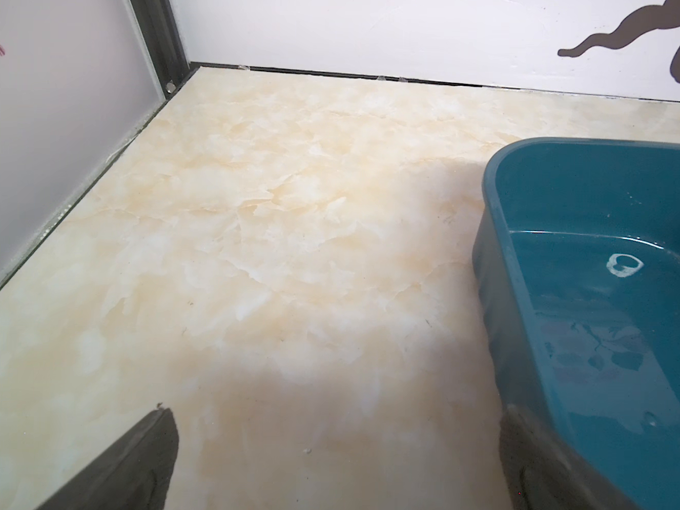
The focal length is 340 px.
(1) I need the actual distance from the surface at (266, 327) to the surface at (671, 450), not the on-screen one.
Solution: 0.190 m
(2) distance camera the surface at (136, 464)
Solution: 0.080 m
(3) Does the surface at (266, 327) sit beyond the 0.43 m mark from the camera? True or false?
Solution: False
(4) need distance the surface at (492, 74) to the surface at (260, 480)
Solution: 0.439 m
